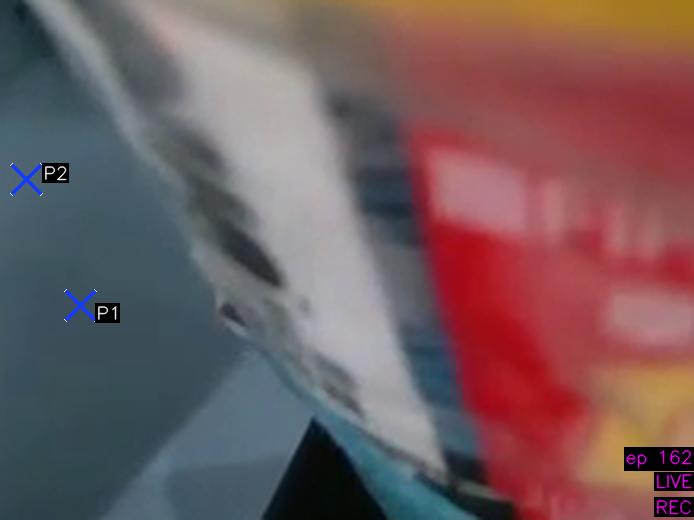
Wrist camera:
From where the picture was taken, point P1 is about 31.5 centimeters away.
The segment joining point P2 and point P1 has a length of 5.5 centimeters.
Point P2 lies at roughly 34.7 centimeters from the camera.
